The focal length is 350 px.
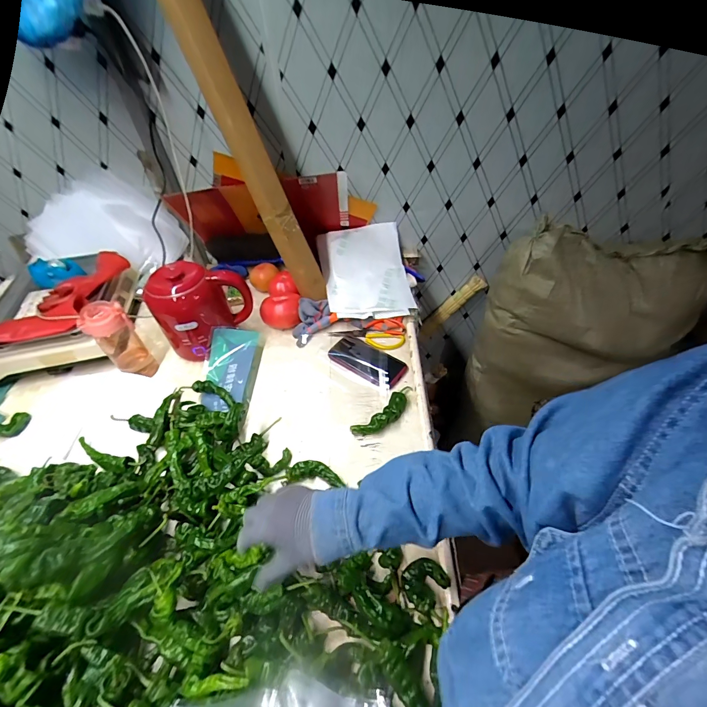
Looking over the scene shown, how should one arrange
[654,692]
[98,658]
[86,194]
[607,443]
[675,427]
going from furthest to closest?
1. [86,194]
2. [98,658]
3. [607,443]
4. [675,427]
5. [654,692]

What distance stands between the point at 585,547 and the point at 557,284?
75.7 centimetres

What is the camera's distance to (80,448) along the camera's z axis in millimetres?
651

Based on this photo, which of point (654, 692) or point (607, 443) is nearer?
point (654, 692)

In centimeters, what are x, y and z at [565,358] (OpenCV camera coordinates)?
(58.4, 1.5, 96.1)

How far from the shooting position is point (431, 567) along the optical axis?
477 mm

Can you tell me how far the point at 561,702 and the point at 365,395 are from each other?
1.808ft

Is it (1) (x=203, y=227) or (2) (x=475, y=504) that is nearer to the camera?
(2) (x=475, y=504)

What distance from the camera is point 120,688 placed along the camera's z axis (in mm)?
363

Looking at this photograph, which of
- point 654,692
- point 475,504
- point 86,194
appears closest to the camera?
point 654,692

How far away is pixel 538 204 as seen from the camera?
88.2cm

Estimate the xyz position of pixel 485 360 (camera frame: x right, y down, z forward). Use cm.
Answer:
(39.7, 2.2, 104.7)

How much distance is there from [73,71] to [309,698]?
1217 mm

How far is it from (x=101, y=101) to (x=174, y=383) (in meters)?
0.692

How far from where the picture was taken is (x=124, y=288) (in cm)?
95.6

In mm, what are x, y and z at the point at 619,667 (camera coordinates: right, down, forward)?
(114, 135, 149)

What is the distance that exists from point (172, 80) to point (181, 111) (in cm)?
6.0

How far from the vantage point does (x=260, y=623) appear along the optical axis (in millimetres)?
441

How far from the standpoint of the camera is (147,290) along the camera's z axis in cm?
71.3

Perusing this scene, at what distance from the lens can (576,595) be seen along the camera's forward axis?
177mm

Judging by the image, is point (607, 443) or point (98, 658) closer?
point (607, 443)

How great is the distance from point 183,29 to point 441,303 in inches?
35.57

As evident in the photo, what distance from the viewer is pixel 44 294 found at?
2.768 ft
